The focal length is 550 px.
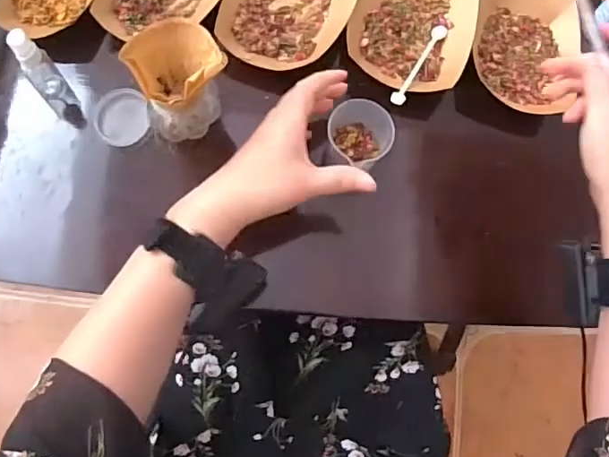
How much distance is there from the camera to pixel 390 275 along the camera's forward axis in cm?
59.2

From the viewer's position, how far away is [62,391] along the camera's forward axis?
32.4cm

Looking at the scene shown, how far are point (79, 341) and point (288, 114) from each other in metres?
0.23

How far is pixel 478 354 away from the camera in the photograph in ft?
3.65

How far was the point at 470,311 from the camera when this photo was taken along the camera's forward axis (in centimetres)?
61.4

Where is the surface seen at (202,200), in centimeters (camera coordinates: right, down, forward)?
(-7.4, -2.0, 39.3)

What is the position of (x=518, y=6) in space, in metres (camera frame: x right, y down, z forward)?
(0.243, -0.256, 0.562)

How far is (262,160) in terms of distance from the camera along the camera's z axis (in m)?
0.41

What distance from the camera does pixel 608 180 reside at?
0.33m

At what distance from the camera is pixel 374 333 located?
578 mm

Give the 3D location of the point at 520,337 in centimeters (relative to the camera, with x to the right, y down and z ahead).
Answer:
(47.8, 24.5, 114.4)

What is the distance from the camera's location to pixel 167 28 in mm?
423

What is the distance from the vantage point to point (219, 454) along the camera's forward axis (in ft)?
1.44
